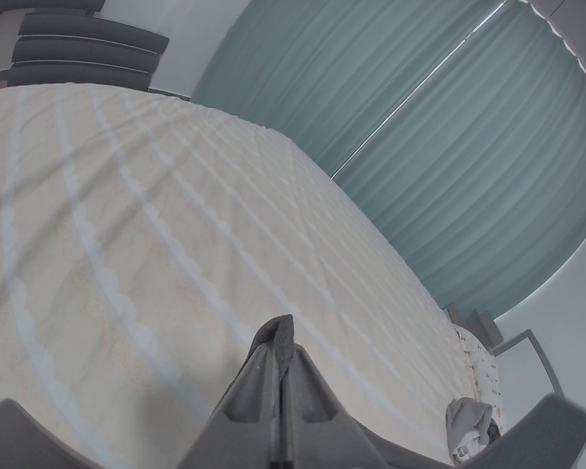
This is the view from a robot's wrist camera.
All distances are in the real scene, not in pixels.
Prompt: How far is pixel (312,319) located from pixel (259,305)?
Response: 8 cm

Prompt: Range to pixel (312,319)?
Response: 25 cm

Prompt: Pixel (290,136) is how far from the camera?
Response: 139 cm

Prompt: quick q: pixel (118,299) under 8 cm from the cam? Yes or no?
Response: No

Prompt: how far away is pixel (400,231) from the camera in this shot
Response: 126 cm

